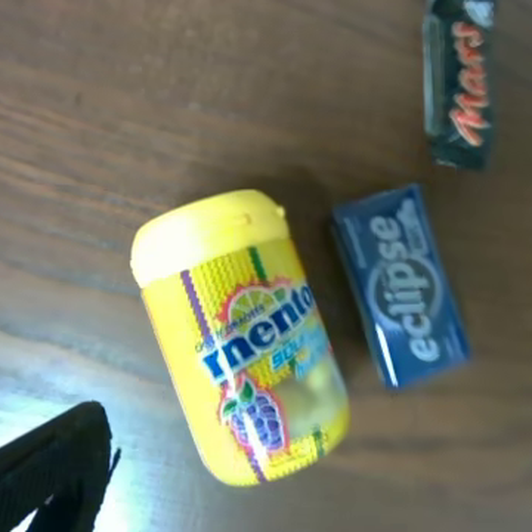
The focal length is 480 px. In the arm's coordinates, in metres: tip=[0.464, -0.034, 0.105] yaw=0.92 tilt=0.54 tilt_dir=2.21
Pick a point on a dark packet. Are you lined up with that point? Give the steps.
Dark packet: pixel (457, 21)
Going straight down, the gripper lands at: (292, 386)
Error right in the picture ≈ 0.072 m
Error up in the picture ≈ 0.149 m
Picture right, in the arm's axes = (cos(yaw), sin(yaw)) = (cos(0.92), sin(0.92)) = (0.606, 0.796)
Picture up, in the arm's axes = (-sin(yaw), cos(yaw)) = (-0.796, 0.606)
Move = error right * picture right + error up * picture up = 0.072 * (0.606, 0.796) + 0.149 * (-0.796, 0.606) = (-0.075, 0.148) m
New position = tip + move = (0.464, -0.034) + (-0.075, 0.148) = (0.389, 0.114) m
Length of the move = sqrt((-0.075)^2 + 0.148^2) = 0.166 m
Lined up (within 0.02 m)? 0.166 >= 0.02, so no
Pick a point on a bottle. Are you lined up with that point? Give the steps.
Bottle: pixel (228, 297)
Going straight down, the gripper lands at: (292, 386)
Error right in the picture ≈ -0.022 m
Error up in the picture ≈ 0.029 m
Picture right, in the arm's axes = (cos(yaw), sin(yaw)) = (cos(0.92), sin(0.92)) = (0.606, 0.796)
Picture up, in the arm's axes = (-sin(yaw), cos(yaw)) = (-0.796, 0.606)
Move = error right * picture right + error up * picture up = -0.022 * (0.606, 0.796) + 0.029 * (-0.796, 0.606) = (-0.036, 0.000) m
New position = tip + move = (0.464, -0.034) + (-0.036, 0.000) = (0.428, -0.034) m
Length of the move = sqrt((-0.036)^2 + 0.000^2) = 0.036 m
Lined up (within 0.02 m)? 0.036 >= 0.02, so no
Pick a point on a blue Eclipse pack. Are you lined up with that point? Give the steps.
Blue Eclipse pack: pixel (418, 342)
Going straight down, the gripper lands at: (292, 386)
Error right in the picture ≈ 0.053 m
Error up in the picture ≈ 0.011 m
Picture right, in the arm's axes = (cos(yaw), sin(yaw)) = (cos(0.92), sin(0.92)) = (0.606, 0.796)
Picture up, in the arm's axes = (-sin(yaw), cos(yaw)) = (-0.796, 0.606)
Move = error right * picture right + error up * picture up = 0.053 * (0.606, 0.796) + 0.011 * (-0.796, 0.606) = (0.023, 0.049) m
New position = tip + move = (0.464, -0.034) + (0.023, 0.049) = (0.487, 0.015) m
Length of the move = sqrt(0.023^2 + 0.049^2) = 0.054 m
Lined up (within 0.02 m)? 0.054 >= 0.02, so no
